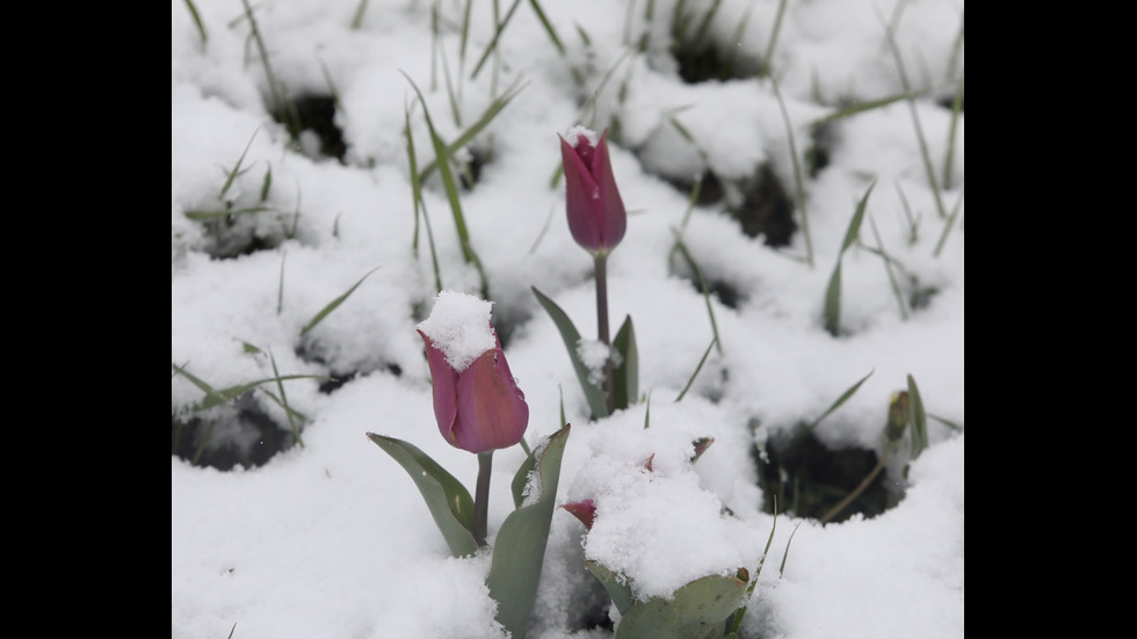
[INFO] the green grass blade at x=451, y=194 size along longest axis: 0.109 m
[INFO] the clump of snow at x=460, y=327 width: 0.025 m
